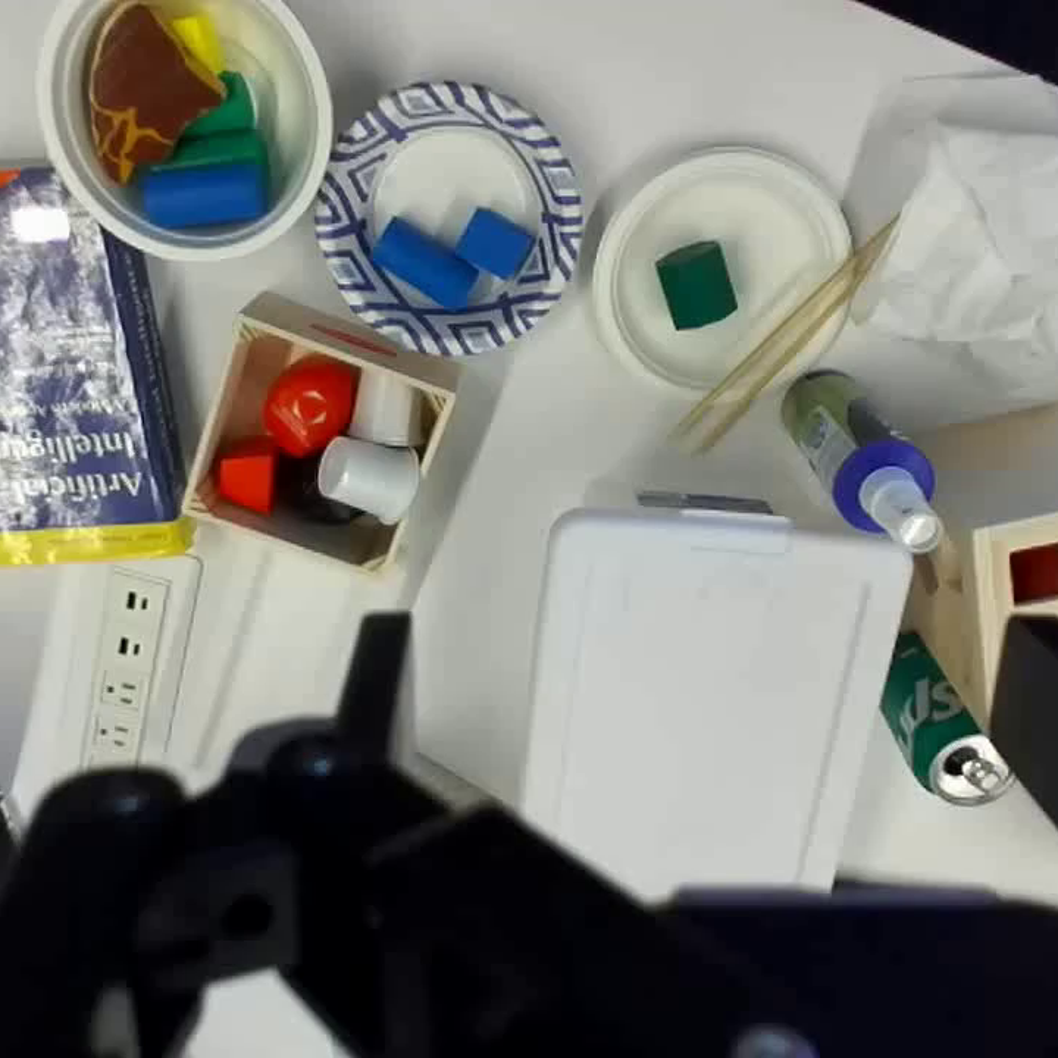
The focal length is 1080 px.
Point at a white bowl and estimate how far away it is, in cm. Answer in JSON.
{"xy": [59, 88], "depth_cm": 57.1}
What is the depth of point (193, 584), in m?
0.744
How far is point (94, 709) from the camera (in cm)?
78.2
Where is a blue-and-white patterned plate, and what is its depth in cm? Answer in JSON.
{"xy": [556, 182], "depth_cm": 61.4}
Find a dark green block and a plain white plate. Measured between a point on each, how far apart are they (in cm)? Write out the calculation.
Dark green block: pixel (697, 284), depth ≈ 62.9 cm
Plain white plate: pixel (772, 190), depth ≈ 63.4 cm
Gap across the image ≈ 7.2 cm
Depth gap = 63.4 - 62.9 = 0.5 cm
Straight-line distance = √(gap across the image² + depth gap²) = √(7.2² + 0.5²) = 7.2 cm
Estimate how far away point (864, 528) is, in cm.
57.9
